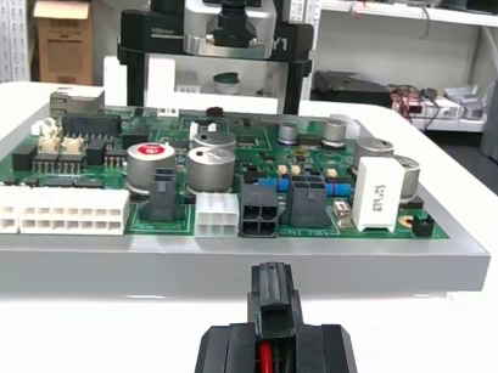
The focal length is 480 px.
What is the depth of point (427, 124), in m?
2.685
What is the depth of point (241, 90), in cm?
284.2
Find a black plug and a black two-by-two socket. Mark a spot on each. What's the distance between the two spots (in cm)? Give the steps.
Black plug: at (275, 309), depth ~ 10.9 cm
Black two-by-two socket: at (259, 205), depth ~ 15.9 cm
Gap in the image plane ~ 1.7 cm
Depth gap = 15.9 - 10.9 = 5.0 cm
Straight-line distance = sqrt(gap in the image plane**2 + depth gap**2) = sqrt(1.7**2 + 5.0**2) = 5.3 cm
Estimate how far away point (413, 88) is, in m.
2.857
